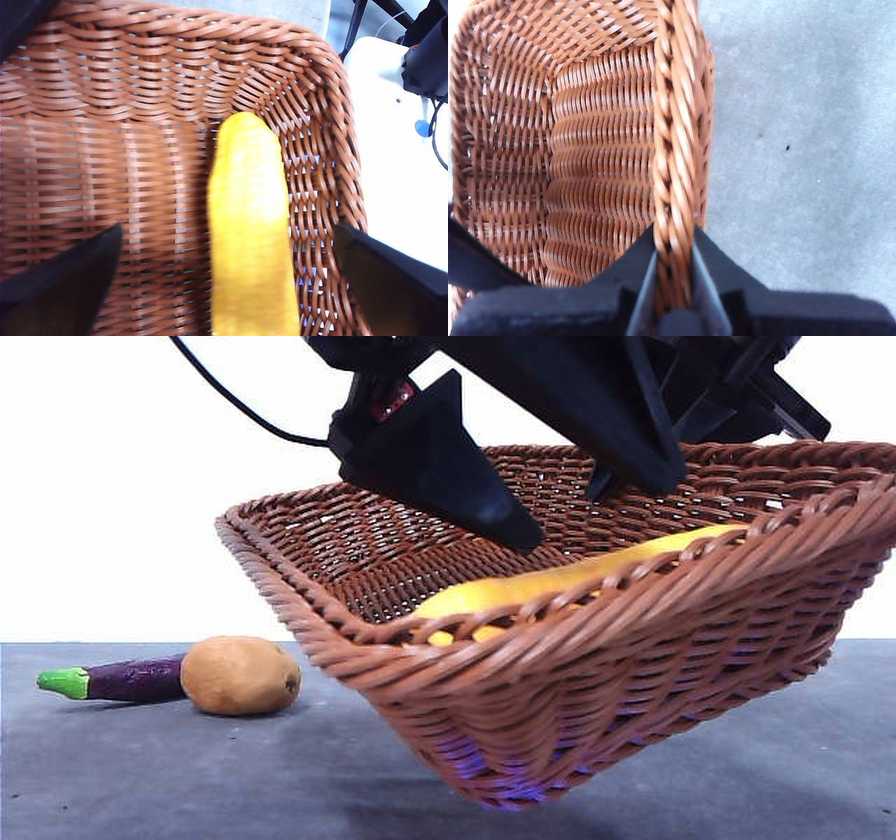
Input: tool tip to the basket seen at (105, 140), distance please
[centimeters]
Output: Roughly 11.4 centimetres.
